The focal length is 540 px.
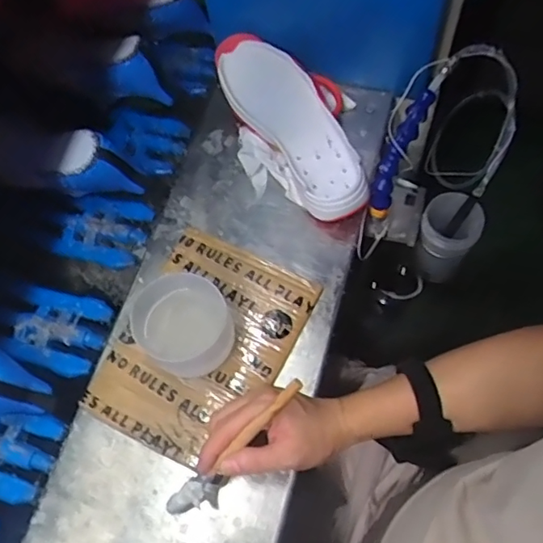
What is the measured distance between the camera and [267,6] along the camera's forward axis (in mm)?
764

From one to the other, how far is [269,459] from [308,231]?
0.281m

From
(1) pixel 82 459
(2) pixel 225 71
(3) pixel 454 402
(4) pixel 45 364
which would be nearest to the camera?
(3) pixel 454 402

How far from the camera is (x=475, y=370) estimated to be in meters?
0.493

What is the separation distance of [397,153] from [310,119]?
12.7 centimetres

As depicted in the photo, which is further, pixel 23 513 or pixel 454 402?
pixel 23 513

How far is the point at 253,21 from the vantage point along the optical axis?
2.713 ft

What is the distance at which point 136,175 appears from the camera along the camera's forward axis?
69.8 cm

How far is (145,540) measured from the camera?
52.3 centimetres

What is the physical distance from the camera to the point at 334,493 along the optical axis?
69.9 centimetres

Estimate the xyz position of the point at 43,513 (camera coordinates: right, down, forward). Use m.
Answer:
(-0.228, 0.242, 0.543)

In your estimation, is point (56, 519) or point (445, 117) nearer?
point (56, 519)

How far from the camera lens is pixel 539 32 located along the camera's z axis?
2.448 ft

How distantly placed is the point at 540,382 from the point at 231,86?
50.8 centimetres

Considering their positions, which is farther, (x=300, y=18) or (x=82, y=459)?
(x=300, y=18)

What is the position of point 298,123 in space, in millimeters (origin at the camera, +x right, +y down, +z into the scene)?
(33, -179, 656)

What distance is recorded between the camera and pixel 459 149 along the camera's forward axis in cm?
115.3

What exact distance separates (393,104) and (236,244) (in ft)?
0.967

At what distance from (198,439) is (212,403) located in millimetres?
38

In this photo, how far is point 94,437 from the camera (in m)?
0.568

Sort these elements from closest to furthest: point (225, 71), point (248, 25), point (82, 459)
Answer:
point (82, 459) < point (225, 71) < point (248, 25)

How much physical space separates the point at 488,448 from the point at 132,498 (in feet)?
1.217

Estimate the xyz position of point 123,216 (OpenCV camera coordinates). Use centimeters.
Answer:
(-19.9, -7.4, 72.8)
